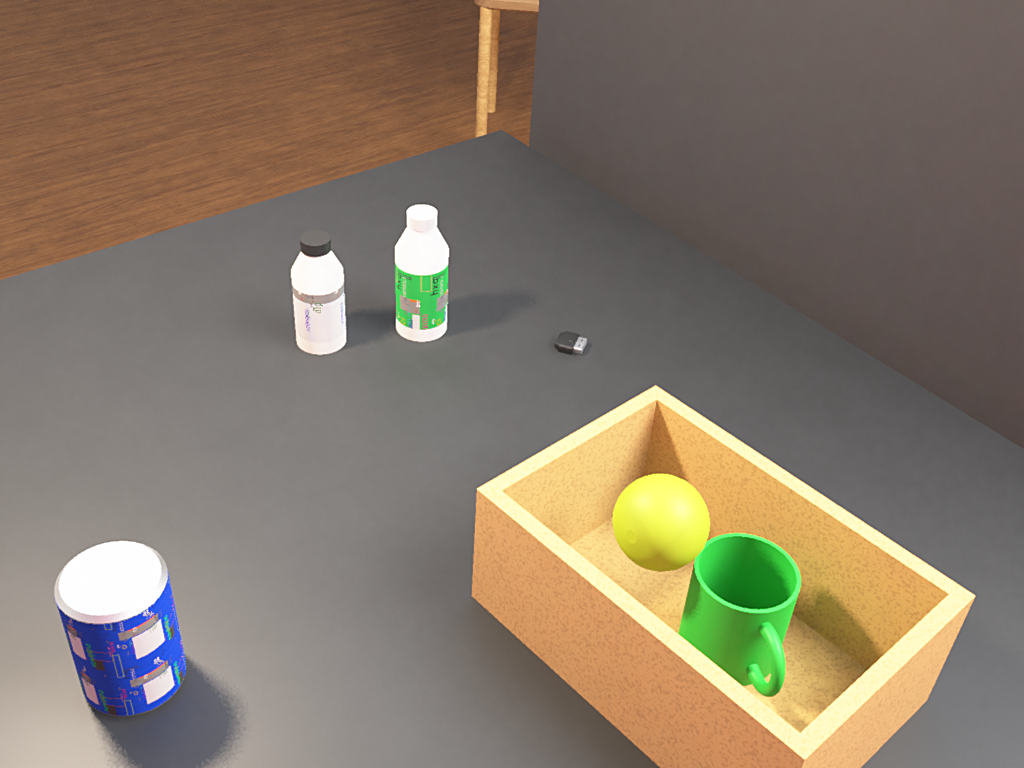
farther of the plug near x=570, y=343 and the can near x=121, y=627: plug
camera depth of the bottle near x=421, y=277 (mm): 1132
camera range gap the spot at pixel x=294, y=239 over the spot at pixel x=800, y=637 (mm): 434
nearest pick (the spot at pixel x=594, y=568, the spot at pixel x=699, y=187): spot at pixel x=594, y=568
camera-to-spot at pixel x=574, y=542 distance (mm): 961
extra depth of the spot at pixel x=477, y=283 over the spot at pixel x=682, y=416 (mm): 356
distance from the bottle near x=421, y=277 to the spot at pixel x=294, y=239 (mm): 264
real distance the plug near x=570, y=343 to the can near x=121, y=627 (mm): 575
